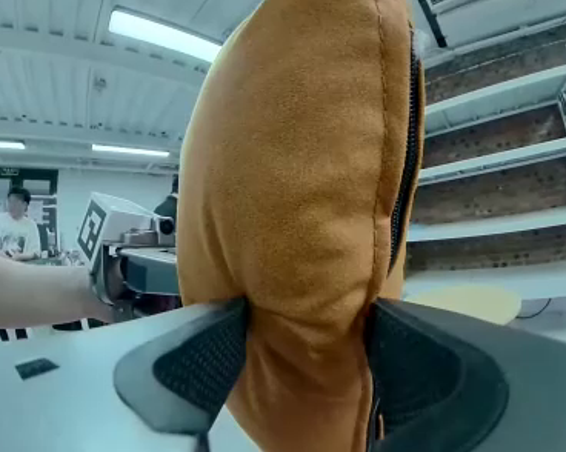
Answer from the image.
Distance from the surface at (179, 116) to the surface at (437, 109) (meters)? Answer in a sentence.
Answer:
In the real scene, the surface at (437, 109) and the surface at (179, 116) are separated by 3.23 meters, point to point.
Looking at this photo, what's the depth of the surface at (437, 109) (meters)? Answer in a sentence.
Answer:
The z-distance from the camera to the surface at (437, 109) is 1.19 meters.
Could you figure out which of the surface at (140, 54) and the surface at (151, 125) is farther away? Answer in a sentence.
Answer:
Depth comparison of the surface at (140, 54) and the surface at (151, 125): the farther is the surface at (151, 125).
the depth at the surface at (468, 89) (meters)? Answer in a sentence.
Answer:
From where the picture was taken, the surface at (468, 89) is about 1.44 meters away.
